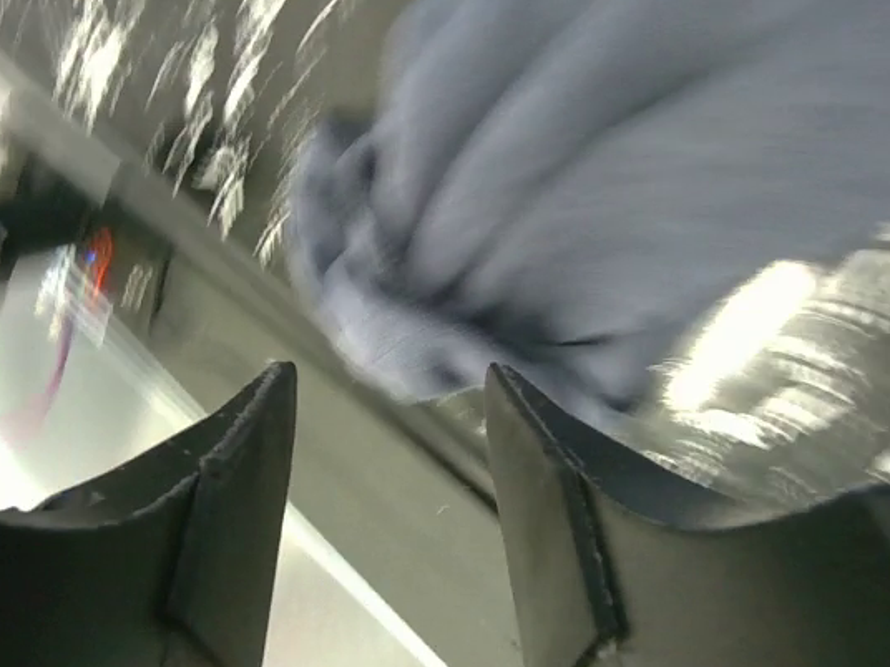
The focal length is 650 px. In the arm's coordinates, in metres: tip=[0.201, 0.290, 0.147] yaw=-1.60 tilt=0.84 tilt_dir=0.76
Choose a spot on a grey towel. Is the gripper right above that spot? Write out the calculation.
Grey towel: at (640, 188)
Going straight down, the gripper lands at: (613, 255)
Gap right in the image ≈ 0.008 m
Gap up in the image ≈ 0.027 m
Image right, in the arm's axes = (cos(yaw), sin(yaw)) = (cos(-1.60), sin(-1.60)) = (-0.029, -1.000)
Image up, in the arm's axes = (-sin(yaw), cos(yaw)) = (1.000, -0.029)
Move = gap right × image right + gap up × image up = 0.008 × (-0.029, -1.000) + 0.027 × (1.000, -0.029) = (0.027, -0.009) m
Target = tip + move = (0.201, 0.290) + (0.027, -0.009) = (0.228, 0.281) m
Length of the move = √(0.027² + (-0.009)²) = 0.028 m
Lined up (within 0.02 m)? 0.028 ≥ 0.02, so no
